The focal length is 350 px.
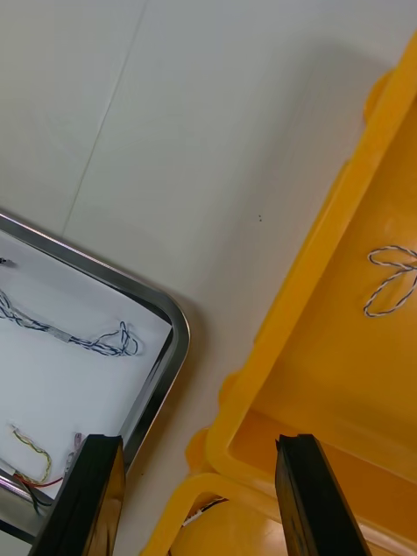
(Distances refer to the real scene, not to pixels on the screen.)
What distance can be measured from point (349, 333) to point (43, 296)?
0.251 metres

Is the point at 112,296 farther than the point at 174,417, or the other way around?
the point at 174,417

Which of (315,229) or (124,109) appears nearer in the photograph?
(315,229)

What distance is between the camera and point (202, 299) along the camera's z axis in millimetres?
280

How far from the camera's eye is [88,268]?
26.7cm

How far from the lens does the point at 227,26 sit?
243 millimetres

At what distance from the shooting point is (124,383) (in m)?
0.291

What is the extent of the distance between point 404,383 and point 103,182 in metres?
0.287

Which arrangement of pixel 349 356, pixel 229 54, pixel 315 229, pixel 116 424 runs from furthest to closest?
pixel 116 424, pixel 349 356, pixel 229 54, pixel 315 229

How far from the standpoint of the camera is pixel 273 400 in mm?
289

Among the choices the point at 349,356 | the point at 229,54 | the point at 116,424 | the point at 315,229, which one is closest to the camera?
the point at 315,229

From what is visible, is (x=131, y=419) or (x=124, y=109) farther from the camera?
(x=131, y=419)

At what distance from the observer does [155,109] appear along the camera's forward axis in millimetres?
256

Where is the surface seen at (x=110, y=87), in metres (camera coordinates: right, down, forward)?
(-0.073, -0.143, 0.255)

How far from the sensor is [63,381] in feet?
0.970

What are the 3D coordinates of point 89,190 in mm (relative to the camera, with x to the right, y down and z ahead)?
(-94, -69, 270)

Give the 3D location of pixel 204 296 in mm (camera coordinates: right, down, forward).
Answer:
(-3, 15, 279)

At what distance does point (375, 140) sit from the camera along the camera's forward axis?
18.8 cm

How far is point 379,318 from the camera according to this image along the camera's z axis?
271mm

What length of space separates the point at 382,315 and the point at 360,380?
2.20 inches

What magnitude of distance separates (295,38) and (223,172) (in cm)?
10.4

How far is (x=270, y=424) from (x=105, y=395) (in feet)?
0.463

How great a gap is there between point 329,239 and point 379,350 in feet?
0.420
